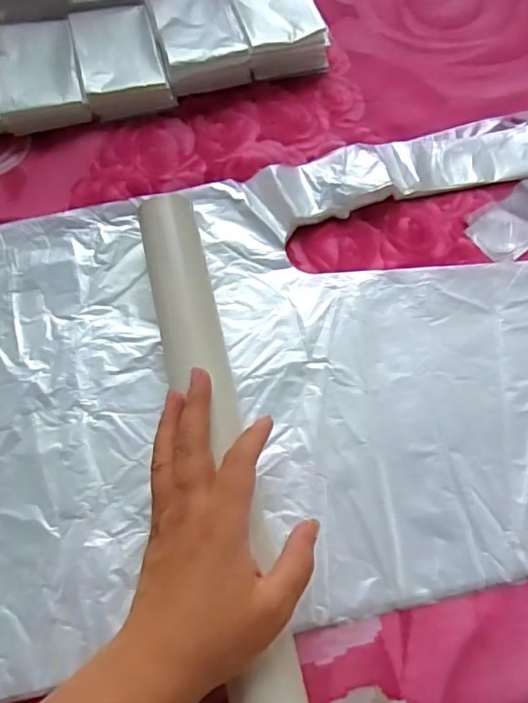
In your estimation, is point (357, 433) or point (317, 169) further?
point (317, 169)

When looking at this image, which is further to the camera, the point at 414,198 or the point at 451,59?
the point at 451,59

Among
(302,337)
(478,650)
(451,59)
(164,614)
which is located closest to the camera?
(164,614)

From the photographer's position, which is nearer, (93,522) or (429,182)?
(93,522)

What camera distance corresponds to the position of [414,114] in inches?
17.40

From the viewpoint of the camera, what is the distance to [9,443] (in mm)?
354

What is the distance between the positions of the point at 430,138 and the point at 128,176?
232mm

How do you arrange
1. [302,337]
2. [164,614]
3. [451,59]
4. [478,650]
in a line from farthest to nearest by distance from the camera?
1. [451,59]
2. [302,337]
3. [478,650]
4. [164,614]

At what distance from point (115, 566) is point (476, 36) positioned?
1.602ft

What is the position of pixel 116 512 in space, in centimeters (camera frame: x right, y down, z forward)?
(-9.0, 9.8, 34.0)

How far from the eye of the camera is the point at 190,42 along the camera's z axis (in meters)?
0.428

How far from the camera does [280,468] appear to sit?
13.58 inches

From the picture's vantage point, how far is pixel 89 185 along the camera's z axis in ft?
1.349

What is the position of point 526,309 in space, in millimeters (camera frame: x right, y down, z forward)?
(179, -28, 376)

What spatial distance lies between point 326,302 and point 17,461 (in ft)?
0.737

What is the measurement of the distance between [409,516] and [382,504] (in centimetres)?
1.7

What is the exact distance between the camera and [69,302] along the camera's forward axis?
385 mm

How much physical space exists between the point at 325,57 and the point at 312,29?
0.027 m

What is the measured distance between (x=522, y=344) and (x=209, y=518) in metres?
0.237

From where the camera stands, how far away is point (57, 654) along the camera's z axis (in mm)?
311

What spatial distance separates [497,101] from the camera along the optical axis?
0.438m

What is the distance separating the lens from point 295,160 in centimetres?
42.8

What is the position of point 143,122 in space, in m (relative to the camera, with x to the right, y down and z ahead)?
(-0.095, -0.180, 0.441)
